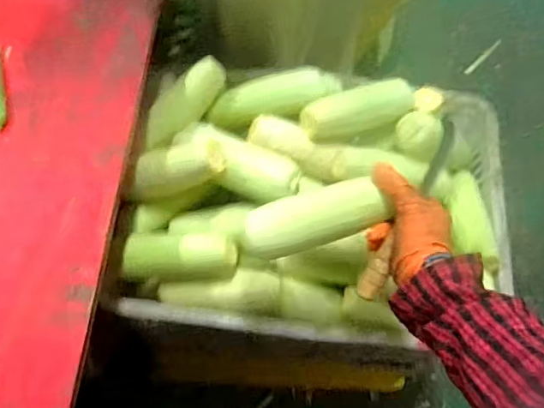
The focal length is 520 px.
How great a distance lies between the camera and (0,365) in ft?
1.84

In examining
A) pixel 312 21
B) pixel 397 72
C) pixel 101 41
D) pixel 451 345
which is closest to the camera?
pixel 451 345

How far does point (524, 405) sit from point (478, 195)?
52.2 cm

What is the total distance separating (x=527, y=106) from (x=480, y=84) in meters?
0.25

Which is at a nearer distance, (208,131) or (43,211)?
(43,211)

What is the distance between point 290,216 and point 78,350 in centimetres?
27.9

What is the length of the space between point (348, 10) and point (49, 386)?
0.85m

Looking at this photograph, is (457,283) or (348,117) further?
(348,117)

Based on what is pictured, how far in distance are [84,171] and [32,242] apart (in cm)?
10.8

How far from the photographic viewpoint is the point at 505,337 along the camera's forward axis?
0.43 meters

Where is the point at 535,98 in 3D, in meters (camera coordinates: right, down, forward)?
(0.889, -0.357, 1.803)

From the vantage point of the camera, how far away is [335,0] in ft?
3.26

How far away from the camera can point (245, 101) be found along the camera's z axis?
0.81 meters

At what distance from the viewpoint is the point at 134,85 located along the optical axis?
0.71 m

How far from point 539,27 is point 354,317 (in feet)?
5.05

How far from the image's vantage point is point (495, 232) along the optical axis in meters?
0.80

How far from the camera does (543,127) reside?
1801mm

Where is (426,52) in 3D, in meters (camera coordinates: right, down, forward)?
(0.503, -0.494, 1.730)

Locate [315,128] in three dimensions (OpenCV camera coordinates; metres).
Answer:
(0.064, -0.112, 0.775)

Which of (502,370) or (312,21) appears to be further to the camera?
(312,21)

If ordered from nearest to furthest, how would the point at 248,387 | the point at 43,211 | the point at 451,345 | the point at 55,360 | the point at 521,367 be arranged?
the point at 521,367, the point at 451,345, the point at 55,360, the point at 43,211, the point at 248,387

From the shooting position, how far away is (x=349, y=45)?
43.36 inches

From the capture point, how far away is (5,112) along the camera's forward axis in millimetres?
693
